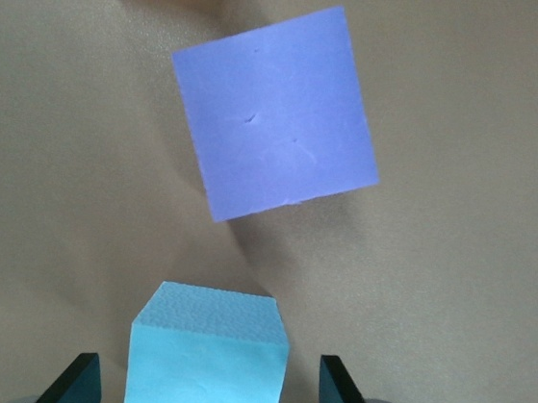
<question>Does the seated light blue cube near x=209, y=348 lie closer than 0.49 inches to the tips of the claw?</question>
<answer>no</answer>
